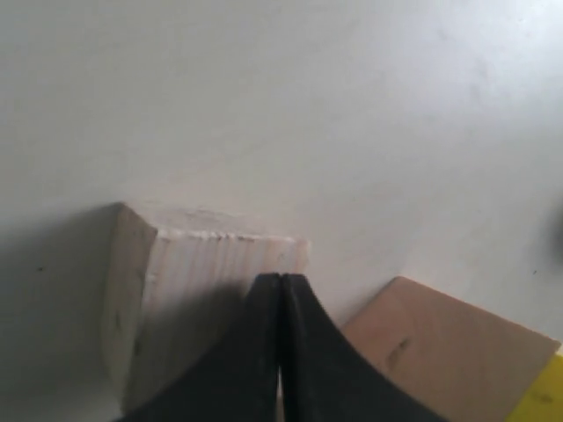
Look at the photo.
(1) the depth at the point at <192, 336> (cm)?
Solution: Roughly 11.1 centimetres.
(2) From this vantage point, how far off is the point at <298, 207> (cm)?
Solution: Roughly 18.8 centimetres.
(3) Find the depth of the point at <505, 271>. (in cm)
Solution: Roughly 26.6 centimetres.
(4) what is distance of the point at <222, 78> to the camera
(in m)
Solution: Roughly 0.164 metres.
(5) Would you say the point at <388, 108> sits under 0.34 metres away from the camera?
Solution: Yes.
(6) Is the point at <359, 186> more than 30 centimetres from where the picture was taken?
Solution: No.
